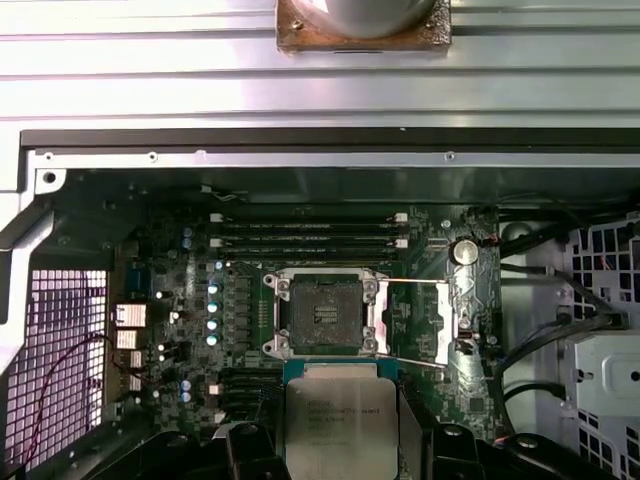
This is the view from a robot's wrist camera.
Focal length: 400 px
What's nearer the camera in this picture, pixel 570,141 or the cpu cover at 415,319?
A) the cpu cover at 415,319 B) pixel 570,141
B)
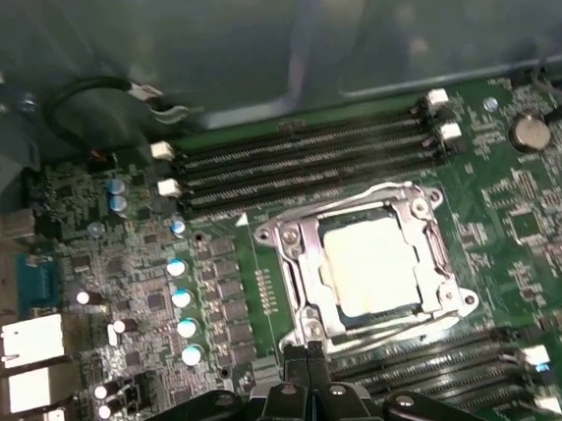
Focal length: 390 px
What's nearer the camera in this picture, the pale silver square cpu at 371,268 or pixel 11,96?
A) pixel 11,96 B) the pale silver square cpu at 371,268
A)
